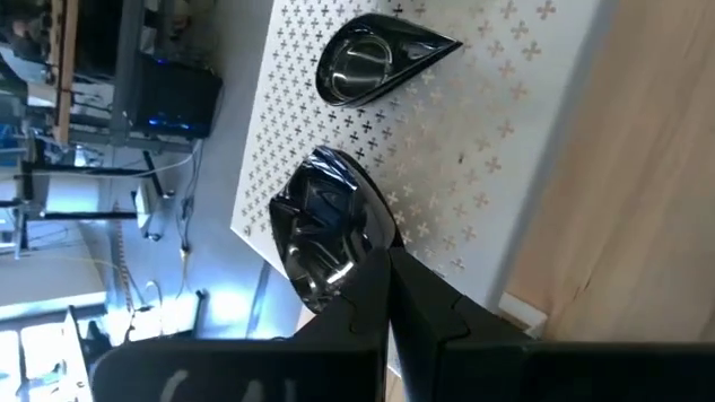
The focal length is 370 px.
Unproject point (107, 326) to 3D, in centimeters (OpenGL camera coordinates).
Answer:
(-253.6, -128.0, -367.8)

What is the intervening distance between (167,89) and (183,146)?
0.60m

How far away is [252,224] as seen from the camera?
297 millimetres

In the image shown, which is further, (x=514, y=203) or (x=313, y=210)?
(x=313, y=210)

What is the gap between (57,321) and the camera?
155.72 inches

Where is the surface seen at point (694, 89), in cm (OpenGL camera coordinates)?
(20.9, 6.9, -22.4)

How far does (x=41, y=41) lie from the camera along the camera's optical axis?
2.29 meters

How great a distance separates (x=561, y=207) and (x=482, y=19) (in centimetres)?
17.5

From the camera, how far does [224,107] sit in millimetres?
2476

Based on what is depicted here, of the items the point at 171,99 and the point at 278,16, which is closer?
the point at 278,16

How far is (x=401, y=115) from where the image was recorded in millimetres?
191

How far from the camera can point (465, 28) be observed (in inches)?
6.53

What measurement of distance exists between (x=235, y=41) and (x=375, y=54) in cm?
250.1

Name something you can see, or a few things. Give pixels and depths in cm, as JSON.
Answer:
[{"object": "teardrop plate", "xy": [374, 60], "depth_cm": 18.9}]

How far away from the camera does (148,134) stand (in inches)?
99.07

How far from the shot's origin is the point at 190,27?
2816mm

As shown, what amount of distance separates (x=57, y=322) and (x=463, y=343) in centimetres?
526.0

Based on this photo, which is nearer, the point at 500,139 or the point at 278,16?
the point at 500,139
